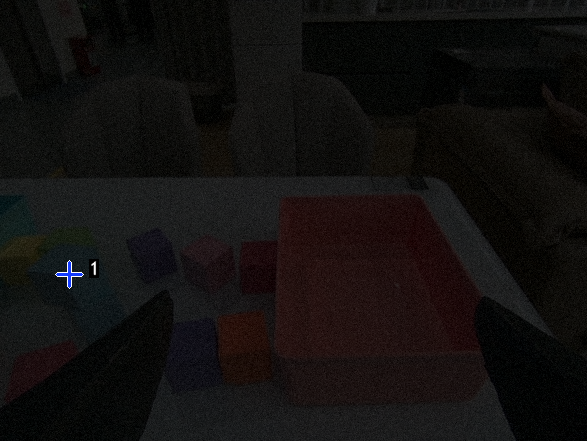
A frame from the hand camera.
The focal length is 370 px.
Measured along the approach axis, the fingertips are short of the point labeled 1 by 27.3 cm.
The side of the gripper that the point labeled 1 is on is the left.
